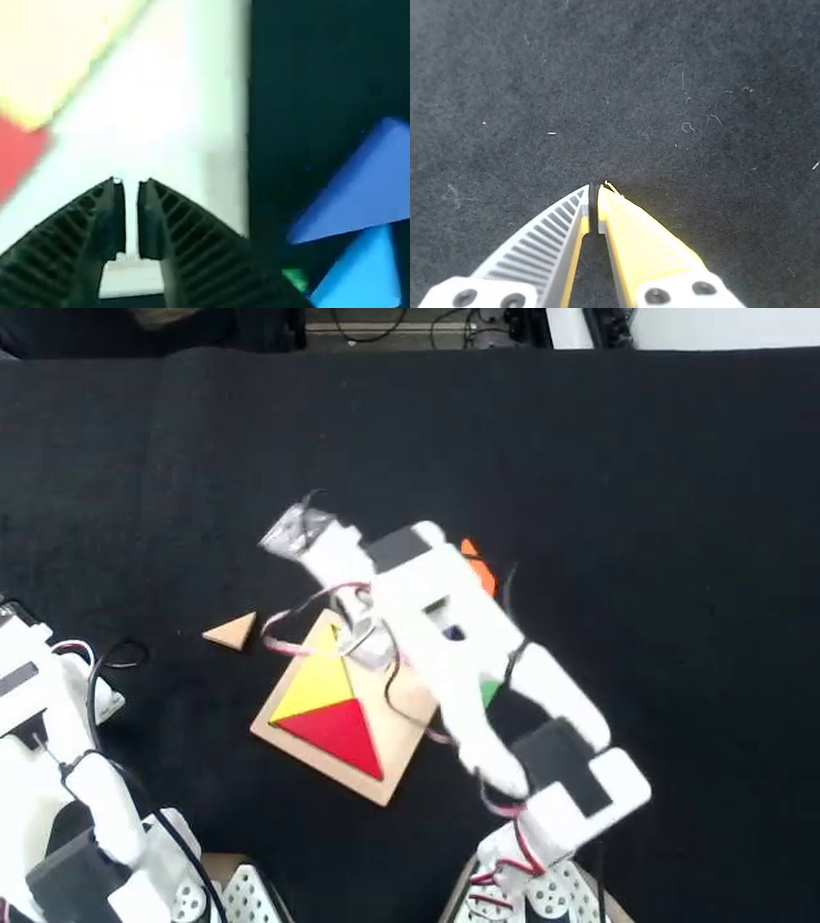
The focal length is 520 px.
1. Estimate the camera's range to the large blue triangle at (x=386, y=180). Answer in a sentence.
From where the picture was taken, the large blue triangle at (x=386, y=180) is about 0.168 m away.
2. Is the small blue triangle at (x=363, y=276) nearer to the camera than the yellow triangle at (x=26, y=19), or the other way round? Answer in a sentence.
Of the yellow triangle at (x=26, y=19) and the small blue triangle at (x=363, y=276), the lower depth value goes to the yellow triangle.
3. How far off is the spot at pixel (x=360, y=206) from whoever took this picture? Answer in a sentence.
Seen from the camera, the spot at pixel (x=360, y=206) lies at a depth of 0.170 m.
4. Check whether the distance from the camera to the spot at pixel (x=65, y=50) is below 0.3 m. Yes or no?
Yes.
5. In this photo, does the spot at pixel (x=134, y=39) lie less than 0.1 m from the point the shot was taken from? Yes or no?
No.
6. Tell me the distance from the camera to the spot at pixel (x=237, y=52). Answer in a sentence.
The camera sees the spot at pixel (x=237, y=52) at a depth of 0.148 m.
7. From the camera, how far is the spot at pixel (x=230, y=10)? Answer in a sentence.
In this image, the depth of the spot at pixel (x=230, y=10) is roughly 0.142 m.
